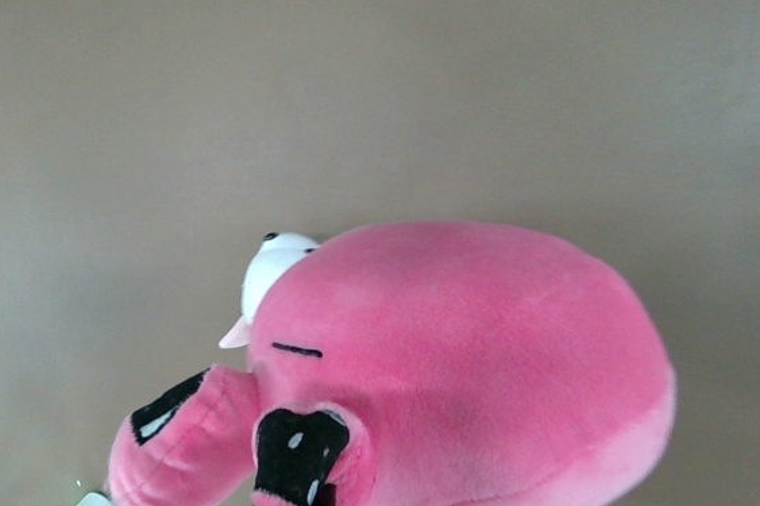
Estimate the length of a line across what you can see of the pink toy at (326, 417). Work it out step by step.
Real span ≈ 22.1 cm
Edges: (112, 499), (636, 299)
Span in the image = √((636 - 112)² + (499 - 299)²) = 561 px
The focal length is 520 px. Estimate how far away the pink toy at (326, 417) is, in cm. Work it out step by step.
Distance from the camera = focal length · real span / span in the image = 520 · 22.1 / 561 = 20.5 cm
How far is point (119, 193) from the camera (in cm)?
79.8
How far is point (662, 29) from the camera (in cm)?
41.1
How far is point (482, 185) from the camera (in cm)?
51.7
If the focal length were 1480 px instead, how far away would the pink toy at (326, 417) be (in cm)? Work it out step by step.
Distance from the camera = focal length · real span / span in the image = 1480 · 22.1 / 561 = 58.3 cm
